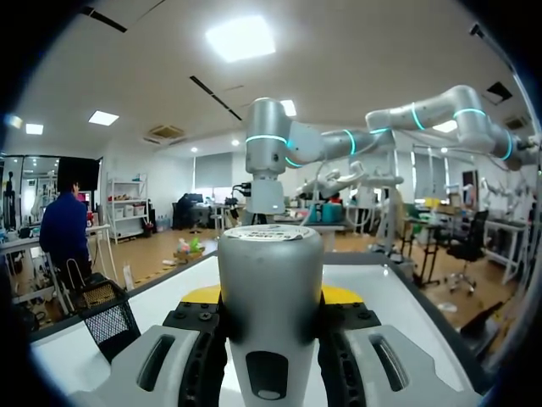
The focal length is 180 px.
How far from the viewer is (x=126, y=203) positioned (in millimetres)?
3375

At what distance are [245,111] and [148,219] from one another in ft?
12.207

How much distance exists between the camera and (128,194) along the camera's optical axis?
3.487 meters

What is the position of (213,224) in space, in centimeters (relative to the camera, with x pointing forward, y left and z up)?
(516.7, 185.0, -43.0)

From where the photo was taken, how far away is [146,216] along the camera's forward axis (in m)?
3.933

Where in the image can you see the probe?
(272, 287)

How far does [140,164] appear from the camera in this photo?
12.354 ft

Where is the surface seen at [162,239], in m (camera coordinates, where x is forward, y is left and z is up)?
(3.687, 2.741, -0.716)

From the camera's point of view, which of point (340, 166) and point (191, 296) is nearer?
point (191, 296)

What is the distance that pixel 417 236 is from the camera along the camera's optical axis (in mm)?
2918

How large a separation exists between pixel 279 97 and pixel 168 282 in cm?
302.8

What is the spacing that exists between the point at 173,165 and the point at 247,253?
19.454 ft

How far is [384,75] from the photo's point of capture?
61.26 inches

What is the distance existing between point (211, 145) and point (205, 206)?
71.95 inches

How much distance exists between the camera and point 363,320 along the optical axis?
0.063 metres

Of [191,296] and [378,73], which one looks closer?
[191,296]

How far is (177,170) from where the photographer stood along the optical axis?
5.017 metres

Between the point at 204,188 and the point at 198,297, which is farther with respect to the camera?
the point at 204,188
